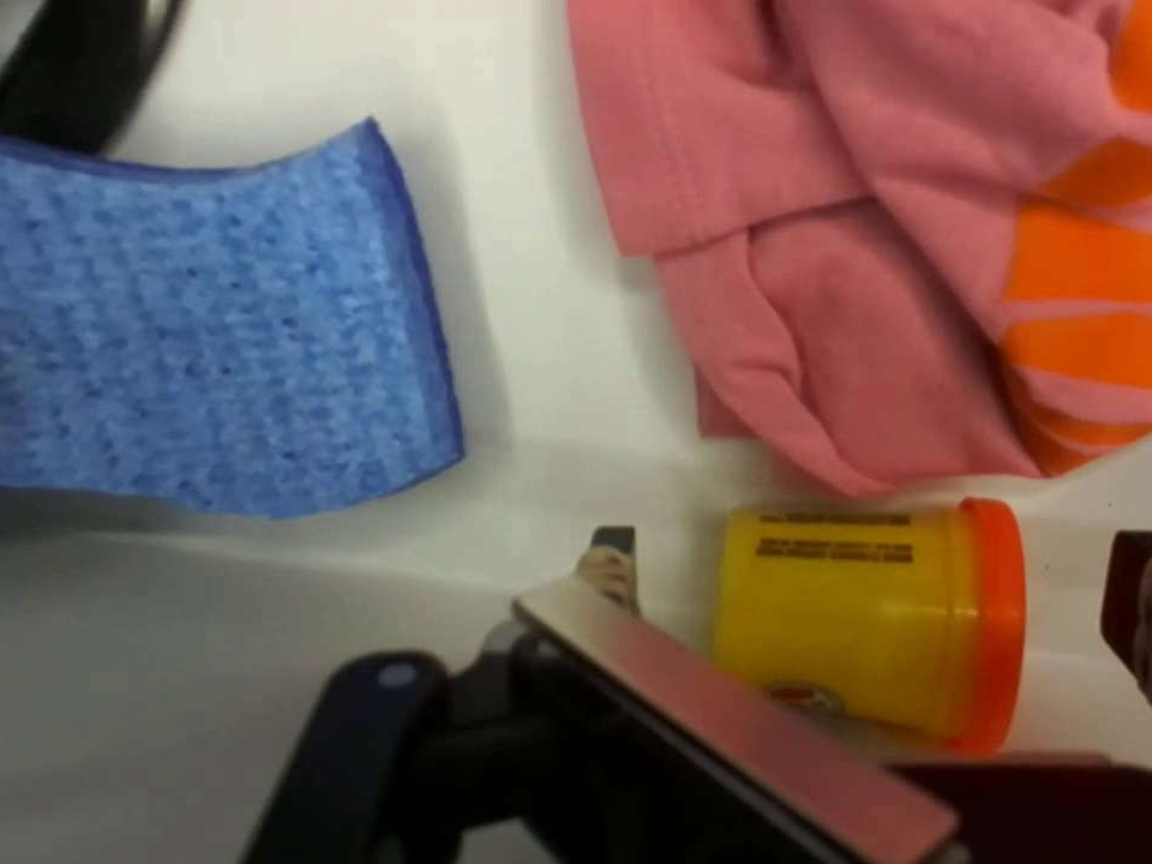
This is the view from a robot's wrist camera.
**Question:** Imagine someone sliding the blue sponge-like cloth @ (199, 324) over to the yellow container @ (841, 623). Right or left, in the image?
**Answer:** Right

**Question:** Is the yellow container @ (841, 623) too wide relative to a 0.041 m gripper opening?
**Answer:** Yes

